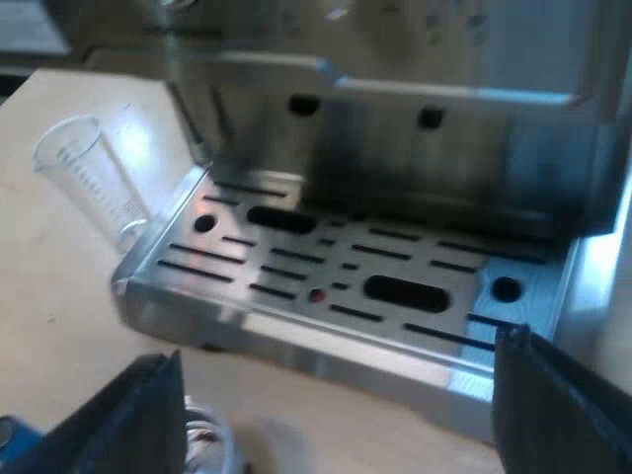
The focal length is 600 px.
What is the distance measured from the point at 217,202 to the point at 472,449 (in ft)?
0.82

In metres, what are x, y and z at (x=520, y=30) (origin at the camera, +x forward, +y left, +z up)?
(0.175, -0.056, 0.063)

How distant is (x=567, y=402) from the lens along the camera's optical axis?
3.41 inches

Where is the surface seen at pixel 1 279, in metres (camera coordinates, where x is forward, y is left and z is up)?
(0.546, 0.290, -0.029)

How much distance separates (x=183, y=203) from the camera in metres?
0.47

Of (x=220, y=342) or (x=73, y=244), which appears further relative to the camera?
(x=73, y=244)

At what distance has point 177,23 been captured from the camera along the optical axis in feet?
0.76

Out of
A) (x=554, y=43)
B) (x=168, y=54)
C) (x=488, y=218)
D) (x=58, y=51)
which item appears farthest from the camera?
(x=488, y=218)

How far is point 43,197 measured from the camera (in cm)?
60.8

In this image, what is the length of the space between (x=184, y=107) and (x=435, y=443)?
28.1cm

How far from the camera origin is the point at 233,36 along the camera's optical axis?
0.741ft

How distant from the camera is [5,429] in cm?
35.7

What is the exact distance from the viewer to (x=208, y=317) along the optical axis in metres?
0.40

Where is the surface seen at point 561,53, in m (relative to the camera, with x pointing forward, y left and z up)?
(0.175, -0.068, 0.056)

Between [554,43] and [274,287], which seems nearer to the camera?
[554,43]

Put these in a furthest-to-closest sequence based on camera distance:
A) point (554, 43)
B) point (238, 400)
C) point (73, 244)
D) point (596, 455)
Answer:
point (73, 244)
point (238, 400)
point (554, 43)
point (596, 455)

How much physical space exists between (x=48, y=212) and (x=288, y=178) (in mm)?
276

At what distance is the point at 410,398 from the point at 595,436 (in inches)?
11.13

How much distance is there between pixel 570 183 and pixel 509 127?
0.165 ft

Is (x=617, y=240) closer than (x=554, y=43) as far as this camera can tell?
No

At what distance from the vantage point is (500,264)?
36.6cm

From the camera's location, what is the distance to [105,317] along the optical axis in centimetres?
49.0

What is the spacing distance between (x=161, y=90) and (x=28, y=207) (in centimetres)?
19.2
